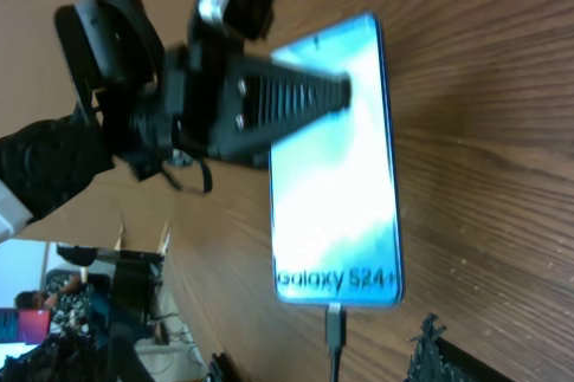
Prompt: Forward gap along the gripper's axis between gripper tips and the phone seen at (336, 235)? (in centimeters) Tell me briefly.
Response: Roughly 11.2 cm.

Prompt: Left or right of the claw is the phone? Answer in a sentence.
Response: I'd say right.

